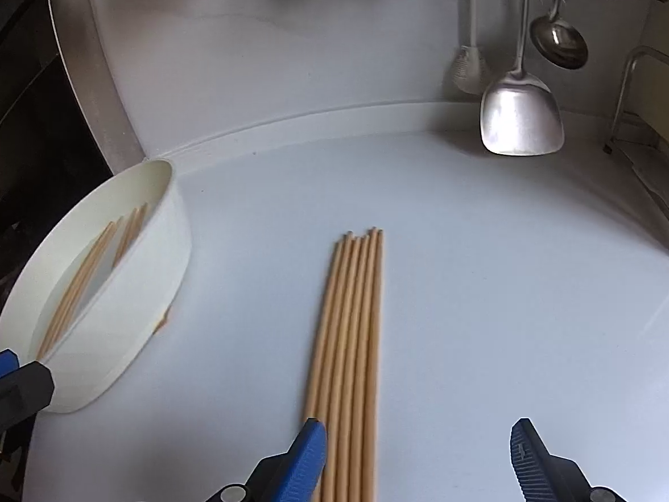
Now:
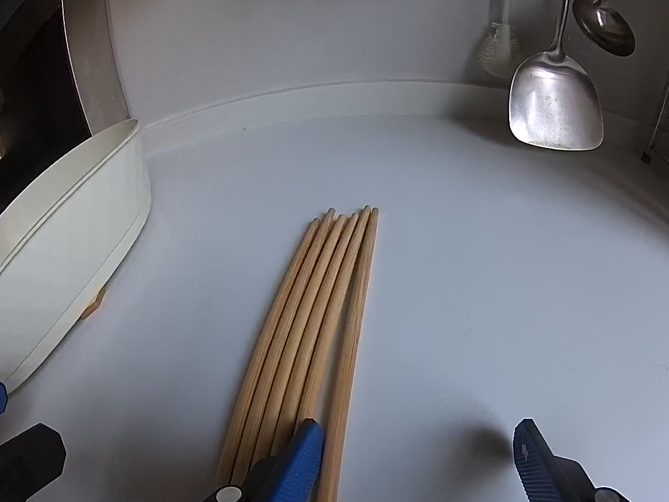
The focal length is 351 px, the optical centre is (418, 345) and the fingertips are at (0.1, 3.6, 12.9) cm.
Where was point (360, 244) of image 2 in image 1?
[373, 262]
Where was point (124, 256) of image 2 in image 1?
[181, 280]
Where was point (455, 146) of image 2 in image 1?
[441, 161]
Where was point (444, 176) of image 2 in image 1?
[433, 194]
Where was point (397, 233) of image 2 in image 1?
[400, 249]
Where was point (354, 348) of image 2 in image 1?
[376, 356]
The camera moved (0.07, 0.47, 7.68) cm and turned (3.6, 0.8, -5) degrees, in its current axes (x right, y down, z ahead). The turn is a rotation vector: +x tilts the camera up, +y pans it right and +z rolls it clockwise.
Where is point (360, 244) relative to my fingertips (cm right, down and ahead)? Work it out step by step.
Match in image 1: (373, 262)
Lens distortion: small
Without the rotation = (373, 262) rotated by (-3.6, -0.8, 5) degrees = (375, 281)
Parallax in y = 281 - 244 = 37 px
Pixels from centre = 281 - 345 = -64 px
Depth = (focal length · move down - pixels from centre · move ahead) / parallax = (351 · 0.47 - (-64) · 7.68) / 37 = (164.97 - (-491.52)) / 37 = 656.49 / 37 = 17.7 cm
Right of the camera ≈ -3.1 cm
Down from the camera ≈ -5.4 cm
From the fingertips = (right, down, depth) - fingertips = (-3.1, -5.4, 17.7) - (0.1, 3.6, 12.9) = (-3.2, -9.0, 4.8) cm
If I closed now, would that point be between the fingertips? no
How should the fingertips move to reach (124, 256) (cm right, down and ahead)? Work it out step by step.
Match in image 1: (181, 280)
Lens distortion: too large to triangulate
Depth ≈ 18.8 cm
Right of the camera ≈ -22.2 cm
Down from the camera ≈ -6.7 cm
From the fingertips = (right, down, depth) - fingertips = (-22.2, -6.7, 18.8) - (0.1, 3.6, 12.9) = (-22.3, -10.3, 5.9) cm
If I closed now, would that point be between the fingertips? no
